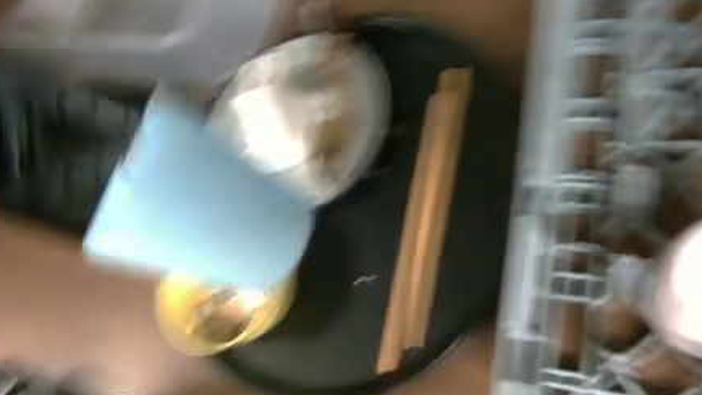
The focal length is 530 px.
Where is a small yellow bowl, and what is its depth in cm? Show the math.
Location: (214, 318)
Endpoints: (157, 314), (280, 318)
Span in pixels = √((280 - 157)² + (318 - 314)²) = 123 px
Real span ≈ 11.0 cm
Depth = focal length × real span / span in pixels = 530 × 11.0 / 123 = 47.4 cm
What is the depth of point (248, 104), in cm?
50.5
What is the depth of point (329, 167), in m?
0.47
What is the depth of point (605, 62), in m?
0.40
